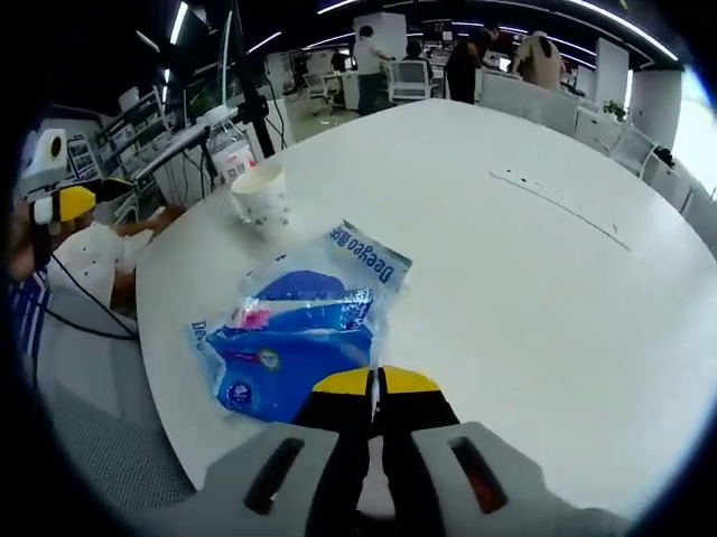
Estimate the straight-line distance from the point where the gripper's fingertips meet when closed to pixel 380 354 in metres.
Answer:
0.056

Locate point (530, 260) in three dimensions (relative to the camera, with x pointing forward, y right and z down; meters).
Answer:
(0.223, 0.181, -0.003)

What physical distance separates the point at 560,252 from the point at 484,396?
0.669 ft

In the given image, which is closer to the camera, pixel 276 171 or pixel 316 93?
pixel 276 171

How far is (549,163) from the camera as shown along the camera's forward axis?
0.381m

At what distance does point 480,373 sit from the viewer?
158 millimetres

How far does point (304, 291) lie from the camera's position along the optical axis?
21.4 centimetres

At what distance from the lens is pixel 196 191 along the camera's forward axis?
51.77 inches

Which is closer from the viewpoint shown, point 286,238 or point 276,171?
point 276,171

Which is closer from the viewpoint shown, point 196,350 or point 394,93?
point 196,350

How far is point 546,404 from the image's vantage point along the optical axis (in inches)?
4.93

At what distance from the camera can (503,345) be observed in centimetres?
16.9

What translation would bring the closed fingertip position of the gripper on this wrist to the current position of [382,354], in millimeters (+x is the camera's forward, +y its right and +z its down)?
(52, 0, 18)

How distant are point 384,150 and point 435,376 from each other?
416 millimetres

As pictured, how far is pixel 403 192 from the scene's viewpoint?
32.6 centimetres

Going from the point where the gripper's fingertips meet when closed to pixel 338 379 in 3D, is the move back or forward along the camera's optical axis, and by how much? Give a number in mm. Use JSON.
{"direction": "back", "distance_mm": 38}

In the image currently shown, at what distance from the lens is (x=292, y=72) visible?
3.649 metres

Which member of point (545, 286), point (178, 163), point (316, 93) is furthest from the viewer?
point (316, 93)

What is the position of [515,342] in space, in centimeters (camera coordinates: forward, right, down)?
(16.8, 12.6, 6.9)

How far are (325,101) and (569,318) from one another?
4907 millimetres

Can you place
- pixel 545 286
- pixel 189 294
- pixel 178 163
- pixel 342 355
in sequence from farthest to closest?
pixel 178 163 > pixel 189 294 > pixel 545 286 > pixel 342 355

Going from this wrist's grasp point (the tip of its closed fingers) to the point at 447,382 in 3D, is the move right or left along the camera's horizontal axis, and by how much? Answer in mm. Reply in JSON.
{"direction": "right", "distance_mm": 49}

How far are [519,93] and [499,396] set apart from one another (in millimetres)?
1118

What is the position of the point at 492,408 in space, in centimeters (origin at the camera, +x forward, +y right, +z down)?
(13.6, 9.3, 11.0)

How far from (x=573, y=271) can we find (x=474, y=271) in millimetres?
135

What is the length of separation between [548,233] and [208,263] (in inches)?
18.20

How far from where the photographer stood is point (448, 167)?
37.0cm
